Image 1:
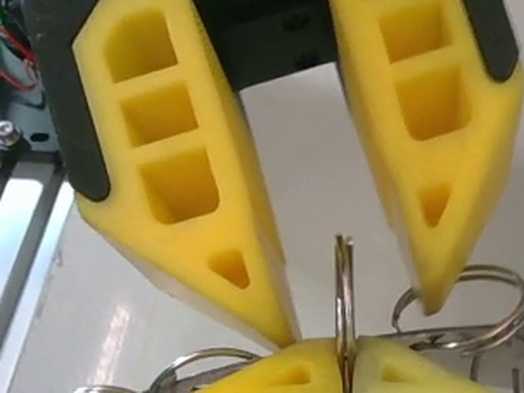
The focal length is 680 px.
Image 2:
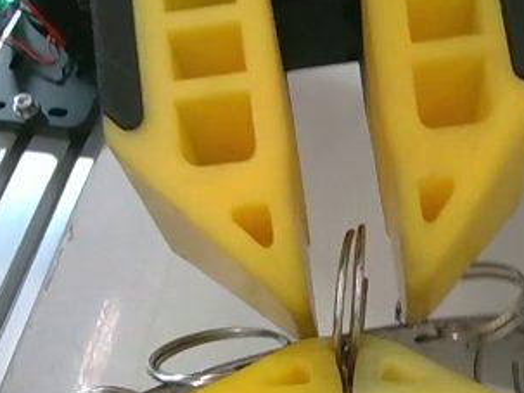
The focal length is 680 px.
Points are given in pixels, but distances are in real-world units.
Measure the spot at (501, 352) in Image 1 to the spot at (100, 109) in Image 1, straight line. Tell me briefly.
Around 251 millimetres.
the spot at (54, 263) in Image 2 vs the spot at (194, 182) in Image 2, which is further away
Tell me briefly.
The spot at (54, 263) in Image 2 is deeper.
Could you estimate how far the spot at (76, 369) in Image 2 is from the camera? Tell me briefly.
Roughly 311 millimetres from the viewpoint.
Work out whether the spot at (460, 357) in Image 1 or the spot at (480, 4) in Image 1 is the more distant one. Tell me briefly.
The spot at (460, 357) in Image 1 sits farther back.
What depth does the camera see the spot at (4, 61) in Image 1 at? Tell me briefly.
Approximately 415 millimetres.
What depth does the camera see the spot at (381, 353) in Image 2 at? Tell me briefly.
It's 86 millimetres away.
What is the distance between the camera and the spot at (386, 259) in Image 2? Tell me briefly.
Depth: 331 millimetres.
